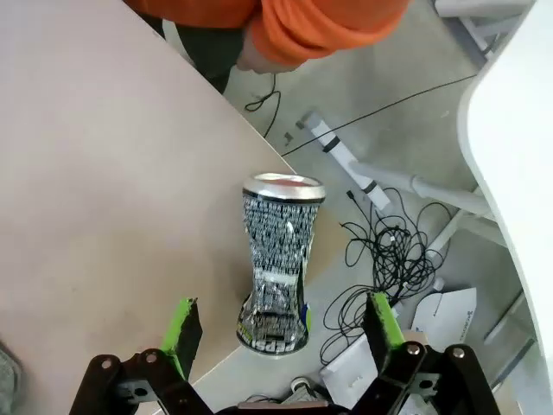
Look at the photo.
Is the surface at x=372, y=277 nearer the camera than the surface at x=234, y=273, or is it the reverse?
surface at x=234, y=273
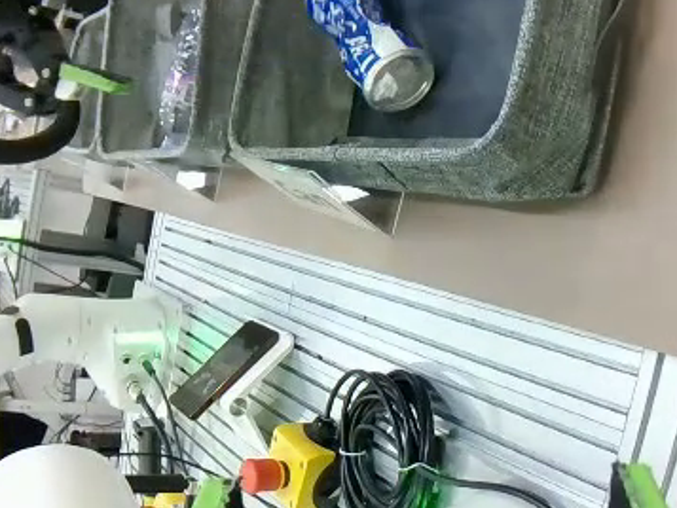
Is the surface at x=512, y=112 nearer the camera than the can located at x=370, y=36, or is it the reverse?
surface at x=512, y=112
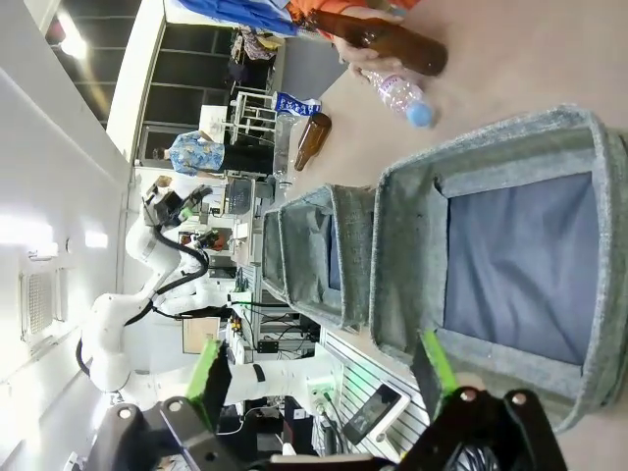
Is the Can basket located at x=402, y=255 nearer the camera than the surface at x=555, y=63, or is it the reverse?
surface at x=555, y=63
